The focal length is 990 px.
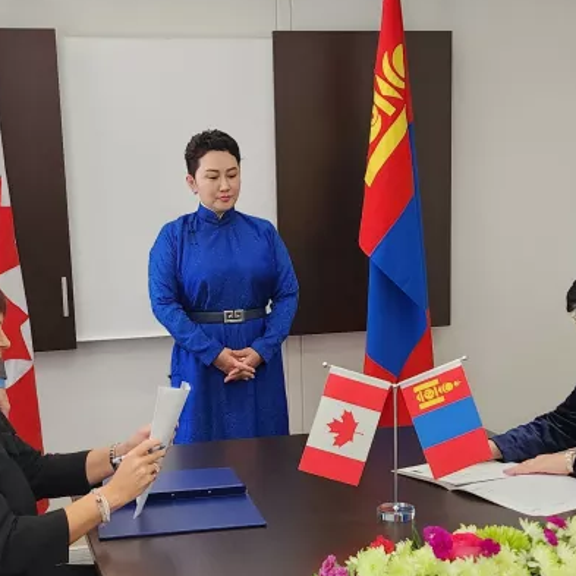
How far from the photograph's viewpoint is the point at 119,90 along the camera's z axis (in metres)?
4.25

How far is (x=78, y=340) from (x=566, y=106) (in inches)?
101

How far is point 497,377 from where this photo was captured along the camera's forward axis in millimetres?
4883

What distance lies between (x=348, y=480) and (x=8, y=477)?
2.40ft

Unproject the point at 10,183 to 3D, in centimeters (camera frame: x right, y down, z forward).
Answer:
(-115, -43, 414)

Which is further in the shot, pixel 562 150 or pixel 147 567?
pixel 562 150

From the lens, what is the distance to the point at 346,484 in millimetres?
2307

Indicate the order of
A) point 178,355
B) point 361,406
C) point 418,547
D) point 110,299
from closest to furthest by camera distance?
point 418,547, point 361,406, point 178,355, point 110,299

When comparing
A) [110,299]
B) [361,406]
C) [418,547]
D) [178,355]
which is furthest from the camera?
[110,299]

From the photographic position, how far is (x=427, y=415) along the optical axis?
2.10m

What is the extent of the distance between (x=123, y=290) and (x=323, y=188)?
1002mm

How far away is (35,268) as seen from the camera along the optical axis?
4.20 m

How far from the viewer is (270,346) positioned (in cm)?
360

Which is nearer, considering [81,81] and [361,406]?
[361,406]

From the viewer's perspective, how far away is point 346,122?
4482mm

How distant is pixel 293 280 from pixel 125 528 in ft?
5.98

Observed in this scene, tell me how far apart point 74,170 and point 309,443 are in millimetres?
2412

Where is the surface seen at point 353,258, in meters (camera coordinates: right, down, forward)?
(0.30, -0.13, 4.55)

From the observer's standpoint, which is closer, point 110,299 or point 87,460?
point 87,460

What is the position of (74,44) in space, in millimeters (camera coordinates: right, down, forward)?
(-893, -1012, 4196)

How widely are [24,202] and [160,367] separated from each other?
36.7 inches

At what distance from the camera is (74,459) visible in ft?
7.71

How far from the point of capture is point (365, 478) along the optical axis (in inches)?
93.8
